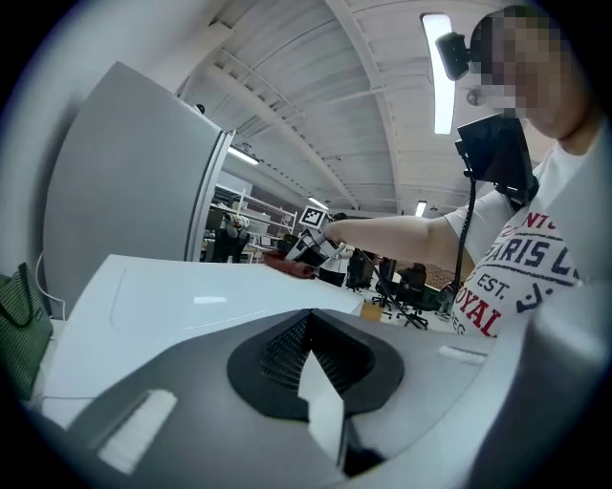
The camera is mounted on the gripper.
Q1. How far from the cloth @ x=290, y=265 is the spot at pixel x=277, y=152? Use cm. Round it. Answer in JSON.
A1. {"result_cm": 329}

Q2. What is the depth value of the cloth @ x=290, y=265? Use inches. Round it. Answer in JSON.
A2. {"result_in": 16}

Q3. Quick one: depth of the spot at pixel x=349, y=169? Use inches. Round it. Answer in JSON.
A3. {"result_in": 119}

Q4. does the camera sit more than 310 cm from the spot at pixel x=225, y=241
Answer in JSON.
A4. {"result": false}

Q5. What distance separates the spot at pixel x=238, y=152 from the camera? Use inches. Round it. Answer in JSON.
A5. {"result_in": 90}

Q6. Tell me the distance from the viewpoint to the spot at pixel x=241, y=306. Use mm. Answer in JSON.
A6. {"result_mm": 169}

